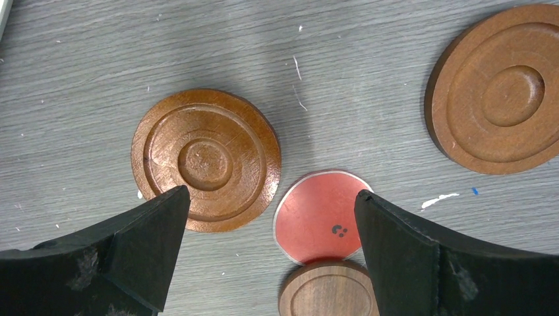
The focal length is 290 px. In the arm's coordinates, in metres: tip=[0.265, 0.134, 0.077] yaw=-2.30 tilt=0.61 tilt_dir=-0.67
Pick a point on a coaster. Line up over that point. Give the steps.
Coaster: at (206, 146)
Spot straight below the gripper: (274, 166)
Error right in the picture ≈ -0.050 m
Error up in the picture ≈ 0.013 m
Picture right, in the arm's axes = (cos(yaw), sin(yaw)) = (cos(-2.30), sin(-2.30)) = (-0.666, -0.746)
Picture up, in the arm's axes = (-sin(yaw), cos(yaw)) = (0.746, -0.666)
Move = error right × picture right + error up × picture up = -0.050 × (-0.666, -0.746) + 0.013 × (0.746, -0.666) = (0.043, 0.029) m
Goal = tip + move = (0.265, 0.134) + (0.043, 0.029) = (0.308, 0.163) m
Distance to move = √(0.043² + 0.029²) = 0.052 m
Lined up before moving (within 0.02 m)? 0.052 ≥ 0.02, so no
